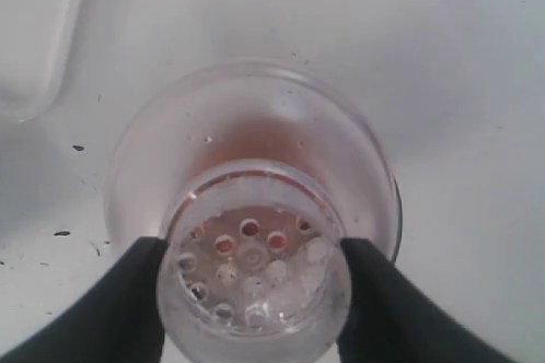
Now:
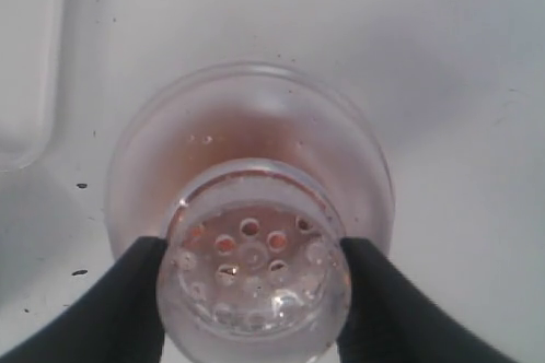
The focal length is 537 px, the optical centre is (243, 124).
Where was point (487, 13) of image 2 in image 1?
[491, 50]
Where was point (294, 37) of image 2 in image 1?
[312, 39]
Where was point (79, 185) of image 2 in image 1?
[75, 147]
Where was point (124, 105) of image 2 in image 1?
[133, 75]
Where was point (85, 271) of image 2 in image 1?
[68, 233]
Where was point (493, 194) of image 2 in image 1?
[464, 218]
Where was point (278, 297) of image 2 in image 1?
moved
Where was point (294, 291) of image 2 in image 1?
moved
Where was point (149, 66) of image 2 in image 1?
[165, 40]
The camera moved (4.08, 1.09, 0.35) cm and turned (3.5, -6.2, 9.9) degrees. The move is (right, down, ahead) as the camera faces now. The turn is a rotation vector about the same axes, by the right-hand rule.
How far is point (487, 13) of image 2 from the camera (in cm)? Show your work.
Same point in image 1: (491, 50)
Lens distortion: small
Without the rotation = (491, 50) rotated by (-3.5, 6.2, -9.9) degrees = (548, 31)
Shift in x = 548 - 487 = 61 px
Pixels from centre = 548 - 243 = 305 px
Depth = (focal length * move right - pixels from centre * move ahead) / shift = (537 * 4.08 - 305 * 0.35) / 61 = (2190.96 - 106.75) / 61 = 2084.21 / 61 = 34.2 cm
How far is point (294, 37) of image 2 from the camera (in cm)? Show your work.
Same point in image 1: (312, 39)
Lens distortion: small
Without the rotation = (312, 39) rotated by (-3.5, 6.2, -9.9) degrees = (358, 55)
Shift in x = 358 - 294 = 64 px
Pixels from centre = 358 - 243 = 115 px
Depth = (focal length * move right - pixels from centre * move ahead) / shift = (537 * 4.08 - 115 * 0.35) / 64 = (2190.96 - 40.25) / 64 = 2150.71 / 64 = 33.6 cm
